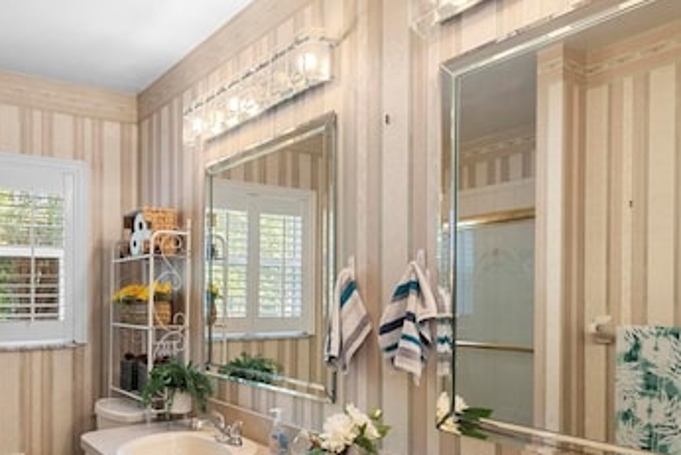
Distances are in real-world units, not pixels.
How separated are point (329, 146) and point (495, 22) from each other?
0.63 meters

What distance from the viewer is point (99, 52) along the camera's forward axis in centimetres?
274

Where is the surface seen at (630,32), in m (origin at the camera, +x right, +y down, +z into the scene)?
(0.57, -0.38, 1.31)

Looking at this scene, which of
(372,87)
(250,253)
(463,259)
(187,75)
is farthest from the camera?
(187,75)

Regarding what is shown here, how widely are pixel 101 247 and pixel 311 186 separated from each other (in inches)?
67.3

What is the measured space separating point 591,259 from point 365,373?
0.74 m

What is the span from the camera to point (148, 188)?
315 centimetres

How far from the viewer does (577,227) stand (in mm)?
1336

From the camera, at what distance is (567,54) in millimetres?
1418

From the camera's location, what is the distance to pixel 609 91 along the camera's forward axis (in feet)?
4.37

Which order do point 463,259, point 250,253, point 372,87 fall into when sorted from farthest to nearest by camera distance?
point 250,253, point 372,87, point 463,259

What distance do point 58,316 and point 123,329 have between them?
1.21 ft

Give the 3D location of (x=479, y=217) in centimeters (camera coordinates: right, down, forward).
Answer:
(33, -2, 151)

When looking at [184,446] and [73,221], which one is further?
[73,221]

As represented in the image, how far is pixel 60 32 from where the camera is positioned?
2525 mm

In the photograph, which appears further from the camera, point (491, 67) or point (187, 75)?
point (187, 75)

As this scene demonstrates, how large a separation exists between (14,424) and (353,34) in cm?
255

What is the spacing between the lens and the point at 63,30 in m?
2.51

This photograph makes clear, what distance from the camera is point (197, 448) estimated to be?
2088 millimetres

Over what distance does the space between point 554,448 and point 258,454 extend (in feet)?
3.47

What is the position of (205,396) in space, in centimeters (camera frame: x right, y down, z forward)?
(-58, 73, 234)

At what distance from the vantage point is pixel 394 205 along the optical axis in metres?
1.73

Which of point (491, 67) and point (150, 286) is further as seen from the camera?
point (150, 286)
